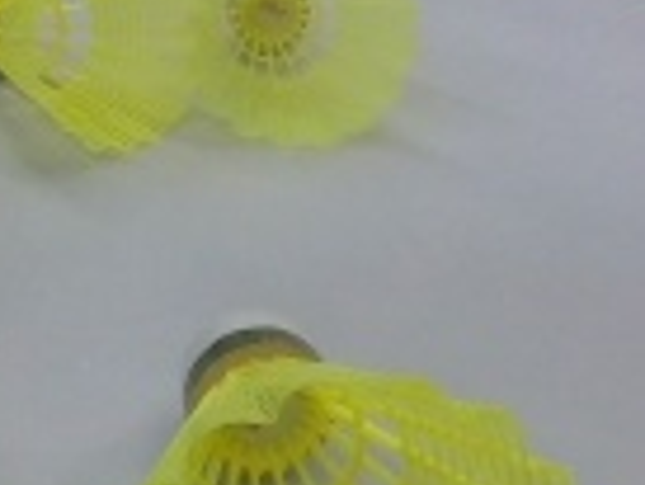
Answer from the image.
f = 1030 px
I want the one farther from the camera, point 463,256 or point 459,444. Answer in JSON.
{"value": "point 463,256"}
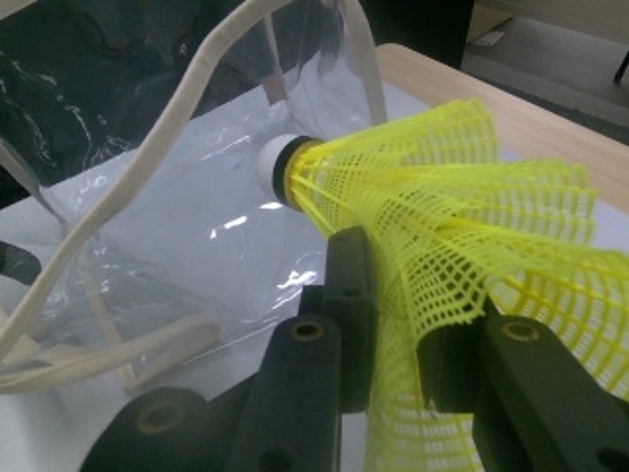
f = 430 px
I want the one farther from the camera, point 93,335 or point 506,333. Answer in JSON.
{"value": "point 93,335"}
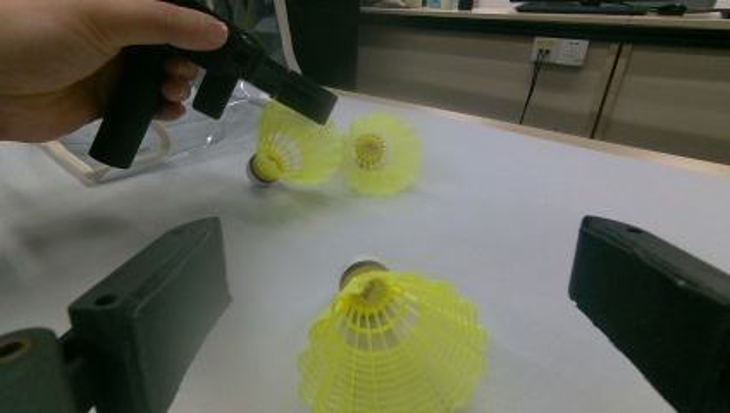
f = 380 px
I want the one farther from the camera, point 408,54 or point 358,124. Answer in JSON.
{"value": "point 408,54"}
